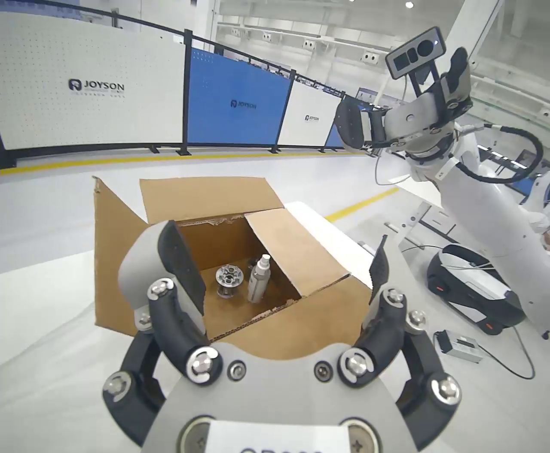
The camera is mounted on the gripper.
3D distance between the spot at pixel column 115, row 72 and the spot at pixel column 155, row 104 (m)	0.39
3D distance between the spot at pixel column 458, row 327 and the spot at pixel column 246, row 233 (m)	1.77
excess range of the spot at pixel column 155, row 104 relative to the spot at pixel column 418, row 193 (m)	0.51
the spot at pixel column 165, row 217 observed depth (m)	0.37
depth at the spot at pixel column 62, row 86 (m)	1.43
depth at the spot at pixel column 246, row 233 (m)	0.51
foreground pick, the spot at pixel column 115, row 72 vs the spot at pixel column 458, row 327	spot at pixel column 458, row 327
